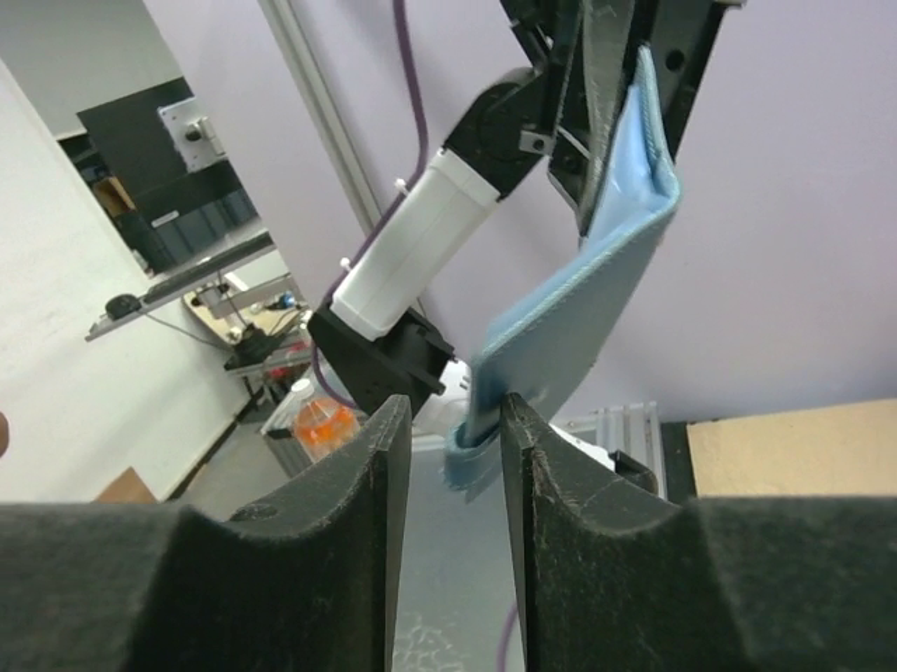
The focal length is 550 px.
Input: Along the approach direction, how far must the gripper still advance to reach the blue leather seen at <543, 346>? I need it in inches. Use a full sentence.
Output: The approach depth from the fingertips to the blue leather seen at <543, 346> is about 0.3 in.
